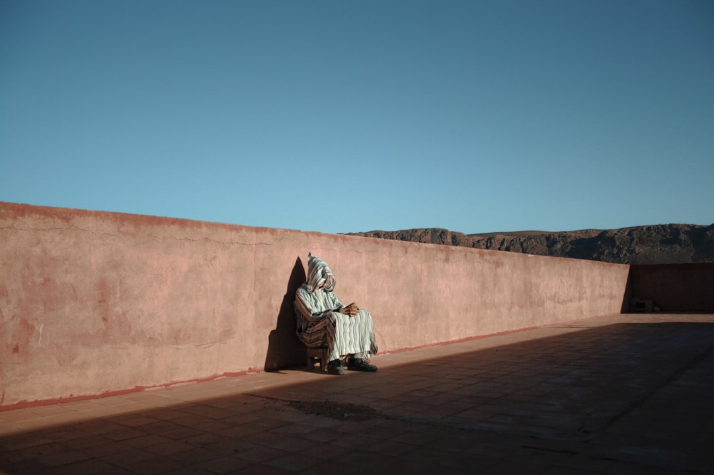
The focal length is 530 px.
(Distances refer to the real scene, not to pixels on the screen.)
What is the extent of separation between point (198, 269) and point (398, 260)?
3705mm

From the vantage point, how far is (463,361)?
711 cm

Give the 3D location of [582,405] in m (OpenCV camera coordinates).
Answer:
(1.84, 1.37, 4.32)

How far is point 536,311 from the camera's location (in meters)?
13.1

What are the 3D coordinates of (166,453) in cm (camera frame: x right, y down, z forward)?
(-114, 129, 317)

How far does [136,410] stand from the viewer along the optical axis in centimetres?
429

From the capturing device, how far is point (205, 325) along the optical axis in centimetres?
571

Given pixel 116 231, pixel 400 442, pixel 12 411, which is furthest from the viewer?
pixel 116 231

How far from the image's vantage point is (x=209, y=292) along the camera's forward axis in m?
5.79

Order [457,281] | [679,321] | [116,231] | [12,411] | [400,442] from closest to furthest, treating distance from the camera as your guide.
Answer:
[400,442]
[12,411]
[116,231]
[457,281]
[679,321]

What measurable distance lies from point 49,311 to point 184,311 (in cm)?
131

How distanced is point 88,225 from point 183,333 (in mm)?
1440

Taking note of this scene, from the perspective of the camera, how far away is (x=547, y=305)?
1363cm

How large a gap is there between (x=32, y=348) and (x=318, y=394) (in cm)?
245

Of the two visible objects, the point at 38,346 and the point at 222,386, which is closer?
the point at 38,346

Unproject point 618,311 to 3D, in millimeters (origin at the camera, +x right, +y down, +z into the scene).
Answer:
(9130, 2597, 18500)

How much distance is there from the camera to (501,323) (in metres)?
11.5

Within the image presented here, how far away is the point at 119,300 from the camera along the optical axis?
4.98 m

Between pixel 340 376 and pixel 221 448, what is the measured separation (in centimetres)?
282

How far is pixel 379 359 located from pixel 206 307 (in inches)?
111

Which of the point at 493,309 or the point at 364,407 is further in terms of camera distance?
the point at 493,309

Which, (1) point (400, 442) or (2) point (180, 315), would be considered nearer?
(1) point (400, 442)

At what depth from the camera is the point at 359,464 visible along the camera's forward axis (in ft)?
9.73
